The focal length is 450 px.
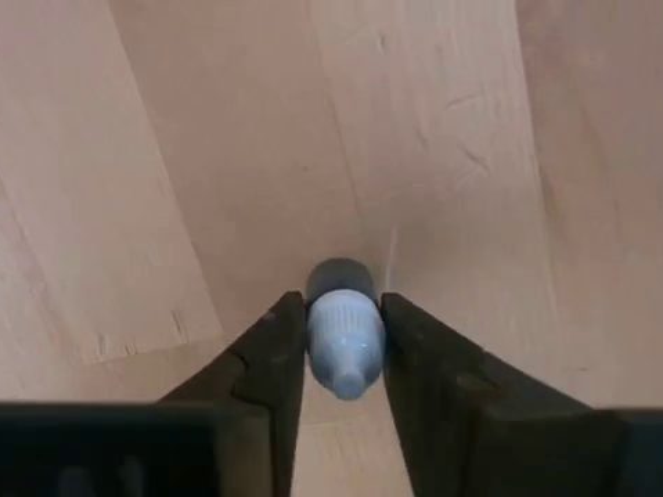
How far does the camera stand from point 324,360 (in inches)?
3.40

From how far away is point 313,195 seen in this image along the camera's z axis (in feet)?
0.383

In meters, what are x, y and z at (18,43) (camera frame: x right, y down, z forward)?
(-0.079, -0.052, 0.107)

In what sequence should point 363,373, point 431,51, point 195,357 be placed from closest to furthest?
point 363,373
point 431,51
point 195,357

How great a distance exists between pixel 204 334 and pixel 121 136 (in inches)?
2.31

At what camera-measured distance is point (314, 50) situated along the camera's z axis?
10.7 centimetres

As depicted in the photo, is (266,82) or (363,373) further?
(266,82)

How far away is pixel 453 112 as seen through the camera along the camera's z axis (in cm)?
11.1

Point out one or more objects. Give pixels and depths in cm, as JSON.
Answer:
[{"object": "white-capped food coloring bottle", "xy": [343, 332], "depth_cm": 8.8}]

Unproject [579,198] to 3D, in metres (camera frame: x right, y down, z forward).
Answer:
(0.062, -0.012, 0.116)

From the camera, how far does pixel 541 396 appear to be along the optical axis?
6.3 cm

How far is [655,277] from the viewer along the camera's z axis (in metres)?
0.121

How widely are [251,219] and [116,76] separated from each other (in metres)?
0.049

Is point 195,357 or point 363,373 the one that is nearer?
point 363,373

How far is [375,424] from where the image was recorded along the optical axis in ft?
0.441

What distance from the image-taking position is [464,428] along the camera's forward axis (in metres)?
0.065

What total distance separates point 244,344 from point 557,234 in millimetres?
86
